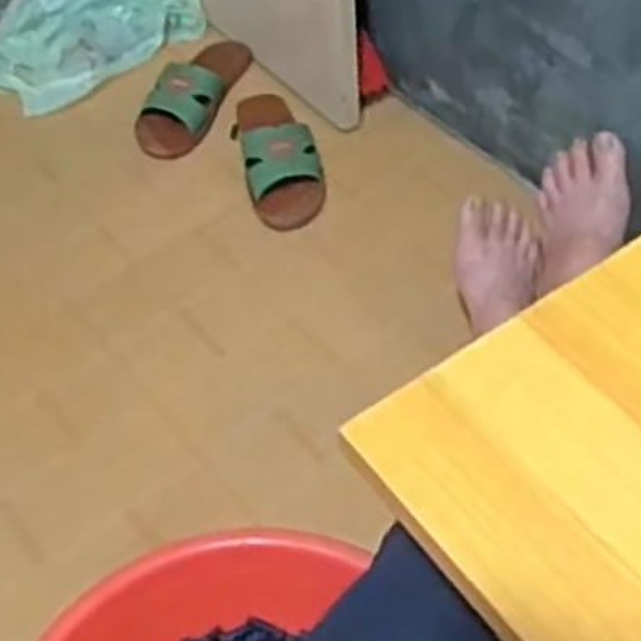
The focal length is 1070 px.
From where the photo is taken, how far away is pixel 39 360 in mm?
1099

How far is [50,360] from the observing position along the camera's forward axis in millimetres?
1097

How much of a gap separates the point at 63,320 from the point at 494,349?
2.527ft

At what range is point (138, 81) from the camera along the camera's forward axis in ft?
4.33

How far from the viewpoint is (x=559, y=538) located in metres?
0.40

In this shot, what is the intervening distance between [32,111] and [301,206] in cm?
36.6

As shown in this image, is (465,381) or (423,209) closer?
(465,381)

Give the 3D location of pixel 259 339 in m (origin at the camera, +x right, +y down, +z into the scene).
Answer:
(-0.061, 0.018, 1.071)

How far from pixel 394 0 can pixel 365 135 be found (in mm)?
167

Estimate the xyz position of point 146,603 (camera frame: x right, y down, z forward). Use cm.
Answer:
(-12.9, 20.7, 82.0)

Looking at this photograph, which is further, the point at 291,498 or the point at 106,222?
the point at 106,222

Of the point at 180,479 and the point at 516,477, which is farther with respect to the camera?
the point at 180,479

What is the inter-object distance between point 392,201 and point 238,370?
27.7 cm

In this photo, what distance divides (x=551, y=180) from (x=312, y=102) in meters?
0.42

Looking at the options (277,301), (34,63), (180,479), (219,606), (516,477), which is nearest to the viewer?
(516,477)

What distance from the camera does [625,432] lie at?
16.51 inches

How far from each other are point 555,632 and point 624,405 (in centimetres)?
9.3

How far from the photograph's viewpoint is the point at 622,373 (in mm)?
434

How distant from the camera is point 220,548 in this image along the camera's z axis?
2.747ft

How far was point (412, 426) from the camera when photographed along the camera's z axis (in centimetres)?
42.5

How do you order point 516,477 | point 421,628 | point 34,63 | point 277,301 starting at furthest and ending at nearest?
point 34,63
point 277,301
point 421,628
point 516,477

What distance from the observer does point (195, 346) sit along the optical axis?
42.40 inches

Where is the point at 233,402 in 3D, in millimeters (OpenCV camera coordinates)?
(-82, 75, 1017)
